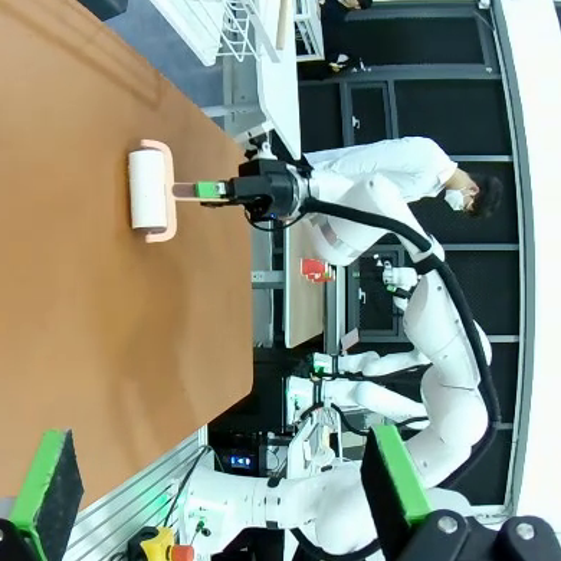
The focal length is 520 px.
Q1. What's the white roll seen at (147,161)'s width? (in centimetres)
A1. Around 4.4 cm across.

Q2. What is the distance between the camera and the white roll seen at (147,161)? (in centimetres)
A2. 64.5 cm from the camera.

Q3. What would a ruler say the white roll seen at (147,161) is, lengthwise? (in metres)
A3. Around 0.102 m, longest side.

